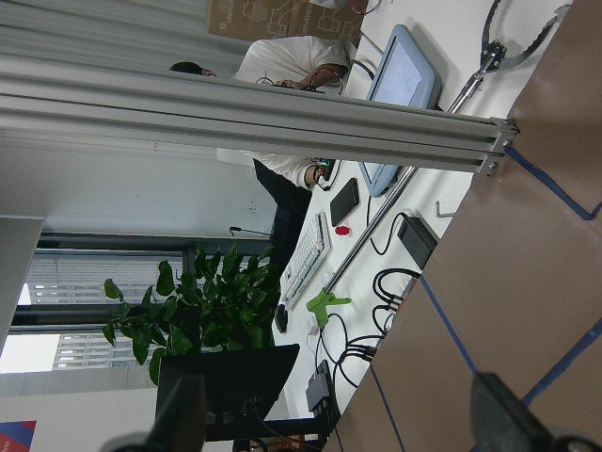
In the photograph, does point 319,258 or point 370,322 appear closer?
point 370,322

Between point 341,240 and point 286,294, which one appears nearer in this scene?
point 341,240

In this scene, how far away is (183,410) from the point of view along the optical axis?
12.1 cm

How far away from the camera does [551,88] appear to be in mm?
463

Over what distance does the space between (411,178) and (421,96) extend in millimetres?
145

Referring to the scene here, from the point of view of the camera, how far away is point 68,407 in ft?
7.615

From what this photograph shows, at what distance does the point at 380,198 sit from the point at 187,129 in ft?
1.991

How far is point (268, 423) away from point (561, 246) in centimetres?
94.7

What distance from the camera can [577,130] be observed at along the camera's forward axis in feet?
1.426

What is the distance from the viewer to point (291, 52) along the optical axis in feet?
4.594

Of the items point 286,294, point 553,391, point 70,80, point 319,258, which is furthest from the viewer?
point 286,294

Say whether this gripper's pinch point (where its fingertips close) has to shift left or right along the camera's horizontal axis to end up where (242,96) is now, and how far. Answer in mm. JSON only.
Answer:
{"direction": "left", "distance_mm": 72}

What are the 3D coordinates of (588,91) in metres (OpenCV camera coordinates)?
(0.277, -0.129, 0.424)

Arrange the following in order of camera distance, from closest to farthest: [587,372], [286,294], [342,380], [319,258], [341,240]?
[587,372], [342,380], [341,240], [319,258], [286,294]

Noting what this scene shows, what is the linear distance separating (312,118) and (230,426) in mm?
944

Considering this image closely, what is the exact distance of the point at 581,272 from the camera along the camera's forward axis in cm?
42.4

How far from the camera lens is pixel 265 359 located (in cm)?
101.2

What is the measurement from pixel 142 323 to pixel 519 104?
272.4cm

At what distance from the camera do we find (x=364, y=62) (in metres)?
1.062

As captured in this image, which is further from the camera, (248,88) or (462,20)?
(462,20)

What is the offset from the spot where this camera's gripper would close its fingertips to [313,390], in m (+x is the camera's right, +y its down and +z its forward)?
(0.010, 0.409, 1.064)

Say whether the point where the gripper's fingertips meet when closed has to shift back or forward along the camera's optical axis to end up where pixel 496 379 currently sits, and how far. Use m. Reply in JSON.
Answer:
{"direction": "back", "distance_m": 0.022}

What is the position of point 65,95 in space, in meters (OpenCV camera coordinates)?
(-0.211, -0.112, 0.380)

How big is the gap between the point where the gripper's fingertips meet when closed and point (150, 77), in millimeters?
334

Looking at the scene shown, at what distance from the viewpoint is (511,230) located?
0.510 m

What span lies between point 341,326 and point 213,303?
1879 mm

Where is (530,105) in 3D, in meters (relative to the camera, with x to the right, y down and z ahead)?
(0.252, -0.131, 0.486)
